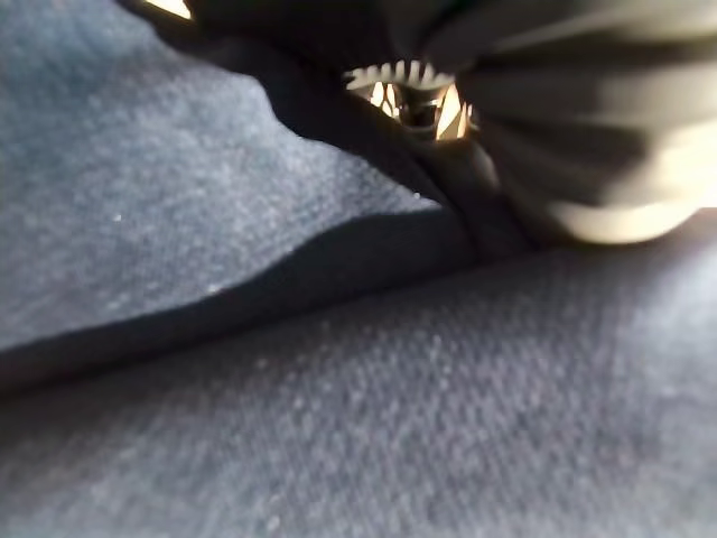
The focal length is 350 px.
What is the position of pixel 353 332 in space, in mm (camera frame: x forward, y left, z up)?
(61, 2, -7)

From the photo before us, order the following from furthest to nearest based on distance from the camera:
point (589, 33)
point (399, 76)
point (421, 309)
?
point (399, 76) → point (421, 309) → point (589, 33)

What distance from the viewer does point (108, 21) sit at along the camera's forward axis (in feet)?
0.202

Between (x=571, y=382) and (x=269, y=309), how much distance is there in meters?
0.050

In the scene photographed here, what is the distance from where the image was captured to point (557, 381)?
0.168 ft

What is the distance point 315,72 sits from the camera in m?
0.077

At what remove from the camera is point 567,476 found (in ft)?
0.159

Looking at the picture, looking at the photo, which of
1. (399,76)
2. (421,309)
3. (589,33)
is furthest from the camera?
(399,76)

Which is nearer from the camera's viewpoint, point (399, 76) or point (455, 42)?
point (455, 42)

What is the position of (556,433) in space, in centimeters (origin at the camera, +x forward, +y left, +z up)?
(5.1, -2.7, -2.1)

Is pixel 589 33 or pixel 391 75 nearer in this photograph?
pixel 589 33

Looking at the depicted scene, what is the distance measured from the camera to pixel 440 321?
0.060 metres

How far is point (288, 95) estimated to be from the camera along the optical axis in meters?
0.072

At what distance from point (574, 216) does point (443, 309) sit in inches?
1.12

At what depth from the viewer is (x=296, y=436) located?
4.9 cm

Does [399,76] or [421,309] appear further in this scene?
[399,76]

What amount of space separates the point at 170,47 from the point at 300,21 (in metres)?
0.025

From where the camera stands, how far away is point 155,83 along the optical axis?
63 mm

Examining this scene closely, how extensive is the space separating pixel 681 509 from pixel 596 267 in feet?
0.128

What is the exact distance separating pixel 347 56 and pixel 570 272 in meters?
0.061

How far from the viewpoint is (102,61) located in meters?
0.061

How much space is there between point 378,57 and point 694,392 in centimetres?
8.2

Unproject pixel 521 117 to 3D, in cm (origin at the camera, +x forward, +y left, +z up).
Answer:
(5.9, -2.6, 2.9)
